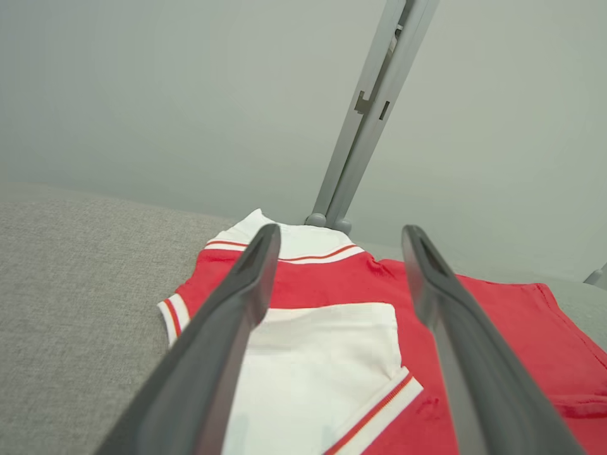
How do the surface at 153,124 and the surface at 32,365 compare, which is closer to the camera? the surface at 32,365
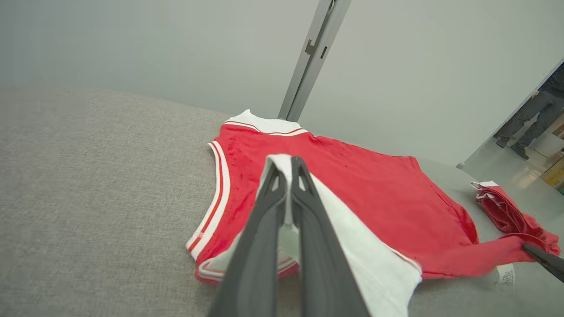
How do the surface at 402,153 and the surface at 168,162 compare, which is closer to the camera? the surface at 168,162
